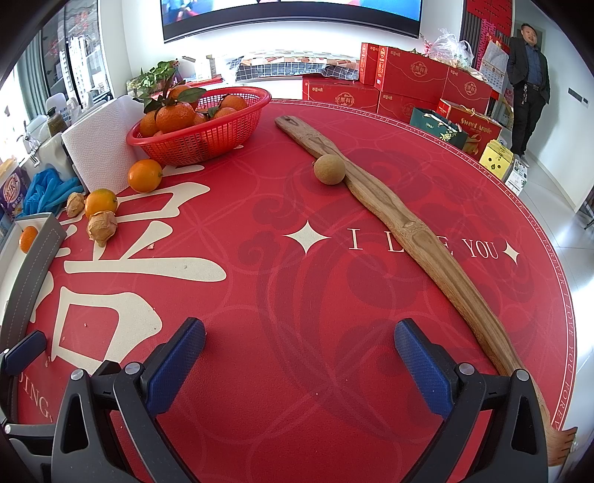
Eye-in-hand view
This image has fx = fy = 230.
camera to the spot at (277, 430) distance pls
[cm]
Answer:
8.2 centimeters
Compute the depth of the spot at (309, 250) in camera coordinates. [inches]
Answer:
5.6 inches
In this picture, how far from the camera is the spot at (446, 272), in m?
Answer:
0.122 meters
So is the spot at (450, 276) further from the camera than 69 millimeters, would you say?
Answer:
yes
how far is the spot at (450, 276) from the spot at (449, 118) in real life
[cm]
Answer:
129.1 centimeters
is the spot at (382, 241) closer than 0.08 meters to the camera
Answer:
no
